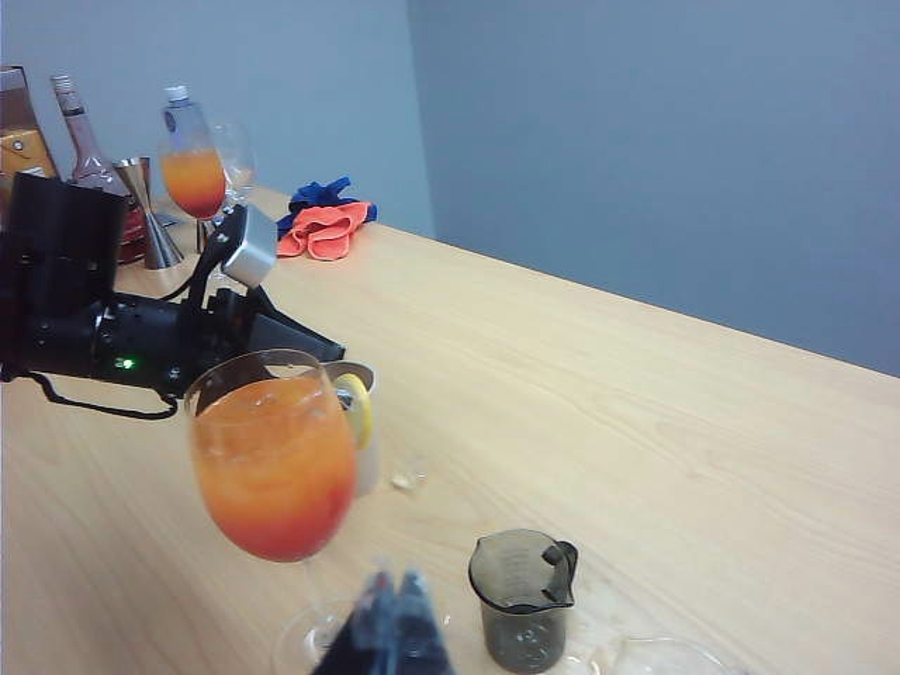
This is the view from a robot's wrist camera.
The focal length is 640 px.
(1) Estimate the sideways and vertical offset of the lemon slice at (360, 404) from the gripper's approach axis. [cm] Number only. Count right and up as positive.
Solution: [-7, -20]
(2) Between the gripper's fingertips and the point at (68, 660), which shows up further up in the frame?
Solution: the gripper's fingertips
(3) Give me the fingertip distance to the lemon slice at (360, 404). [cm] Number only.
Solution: 36
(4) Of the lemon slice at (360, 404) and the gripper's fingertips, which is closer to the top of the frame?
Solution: the lemon slice at (360, 404)
